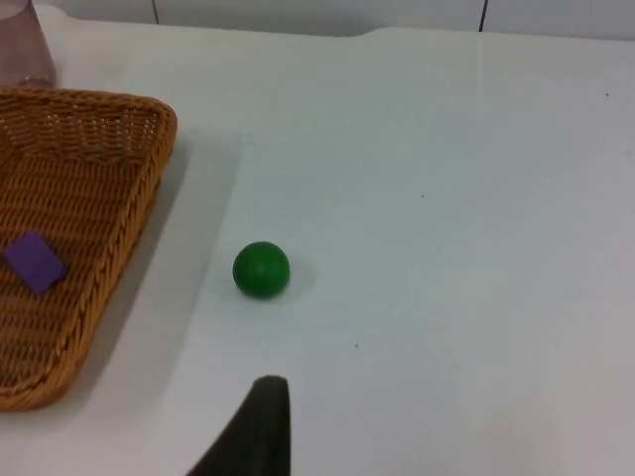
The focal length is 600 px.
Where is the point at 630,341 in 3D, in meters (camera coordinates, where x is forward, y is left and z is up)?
(0.452, -0.233, -0.064)

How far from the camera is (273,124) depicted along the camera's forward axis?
0.628 meters

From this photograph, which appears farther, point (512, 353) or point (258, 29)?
point (258, 29)

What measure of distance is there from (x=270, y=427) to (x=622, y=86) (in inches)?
27.58

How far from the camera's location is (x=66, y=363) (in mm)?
386

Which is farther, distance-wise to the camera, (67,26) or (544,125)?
(67,26)

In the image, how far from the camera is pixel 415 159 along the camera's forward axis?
590 millimetres

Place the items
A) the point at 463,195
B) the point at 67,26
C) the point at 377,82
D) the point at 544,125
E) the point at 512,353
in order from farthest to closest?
the point at 67,26 → the point at 377,82 → the point at 544,125 → the point at 463,195 → the point at 512,353

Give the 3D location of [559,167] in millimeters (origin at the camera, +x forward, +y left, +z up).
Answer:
(580, -231, 84)

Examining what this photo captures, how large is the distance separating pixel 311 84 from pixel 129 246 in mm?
308

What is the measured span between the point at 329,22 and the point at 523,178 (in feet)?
1.111

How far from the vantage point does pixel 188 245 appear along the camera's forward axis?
51.9 cm

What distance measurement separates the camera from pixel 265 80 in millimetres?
680

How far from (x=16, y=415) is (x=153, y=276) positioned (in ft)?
0.463

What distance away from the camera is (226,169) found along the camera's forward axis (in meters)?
0.583

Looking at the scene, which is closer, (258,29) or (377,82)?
(377,82)

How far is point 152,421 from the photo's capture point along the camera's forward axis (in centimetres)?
41.4

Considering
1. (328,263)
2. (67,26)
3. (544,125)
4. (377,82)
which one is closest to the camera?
(328,263)

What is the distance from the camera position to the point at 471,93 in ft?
2.169

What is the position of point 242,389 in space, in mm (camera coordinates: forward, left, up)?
(429, 52, -95)

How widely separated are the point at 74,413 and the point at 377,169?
0.337 metres

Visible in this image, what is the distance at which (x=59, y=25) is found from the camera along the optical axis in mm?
765

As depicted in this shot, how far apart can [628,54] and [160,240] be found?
22.70 inches
